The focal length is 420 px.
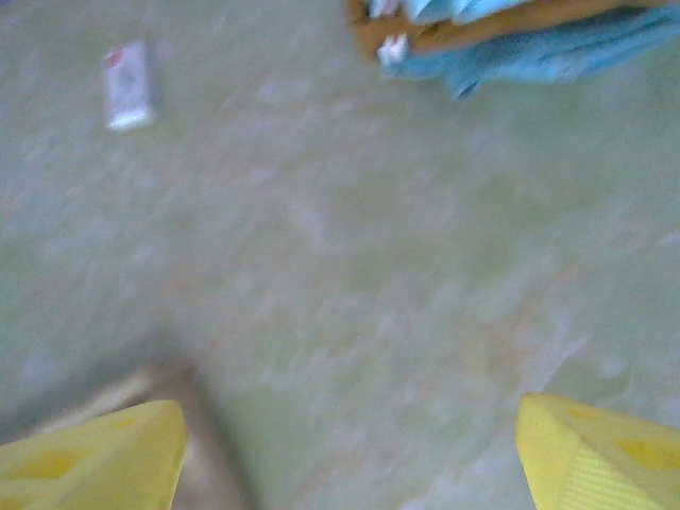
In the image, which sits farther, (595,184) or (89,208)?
(89,208)

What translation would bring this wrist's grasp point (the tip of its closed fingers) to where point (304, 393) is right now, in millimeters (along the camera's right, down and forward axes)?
(-25, 46, 155)

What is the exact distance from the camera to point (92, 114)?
311mm

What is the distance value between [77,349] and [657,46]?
0.409 meters

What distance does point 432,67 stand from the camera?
21.6cm

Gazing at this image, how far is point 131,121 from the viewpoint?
0.291m

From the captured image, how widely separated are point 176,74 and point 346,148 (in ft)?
0.469

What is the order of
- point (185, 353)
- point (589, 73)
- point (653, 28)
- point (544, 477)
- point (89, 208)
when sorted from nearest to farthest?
point (544, 477) → point (653, 28) → point (589, 73) → point (185, 353) → point (89, 208)

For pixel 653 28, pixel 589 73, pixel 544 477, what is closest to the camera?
pixel 544 477

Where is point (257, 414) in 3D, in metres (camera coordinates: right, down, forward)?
(-0.052, 0.097, 0.252)

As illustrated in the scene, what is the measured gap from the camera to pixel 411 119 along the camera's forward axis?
0.255m

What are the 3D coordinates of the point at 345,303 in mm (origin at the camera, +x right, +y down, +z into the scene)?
(2, 29, 249)

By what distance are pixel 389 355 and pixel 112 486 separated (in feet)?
0.608

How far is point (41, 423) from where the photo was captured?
286 mm

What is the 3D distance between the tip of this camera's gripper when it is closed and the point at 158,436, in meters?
0.040

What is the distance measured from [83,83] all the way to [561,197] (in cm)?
34.9

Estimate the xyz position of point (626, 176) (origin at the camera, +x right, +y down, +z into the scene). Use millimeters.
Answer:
(155, -43, 224)

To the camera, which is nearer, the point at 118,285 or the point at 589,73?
the point at 589,73

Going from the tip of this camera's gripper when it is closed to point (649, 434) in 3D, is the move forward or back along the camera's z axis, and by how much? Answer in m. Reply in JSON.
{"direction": "back", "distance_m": 0.022}

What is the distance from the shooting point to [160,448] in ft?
0.273

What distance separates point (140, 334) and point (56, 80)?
0.709 feet

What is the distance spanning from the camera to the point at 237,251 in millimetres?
269

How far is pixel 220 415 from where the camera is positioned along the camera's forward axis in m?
0.257

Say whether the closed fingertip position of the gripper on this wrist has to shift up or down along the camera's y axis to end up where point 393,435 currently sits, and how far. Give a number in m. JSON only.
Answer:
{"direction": "down", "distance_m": 0.065}

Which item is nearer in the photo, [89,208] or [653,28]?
[653,28]

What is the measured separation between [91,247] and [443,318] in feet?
0.817

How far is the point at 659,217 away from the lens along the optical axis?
0.217 metres
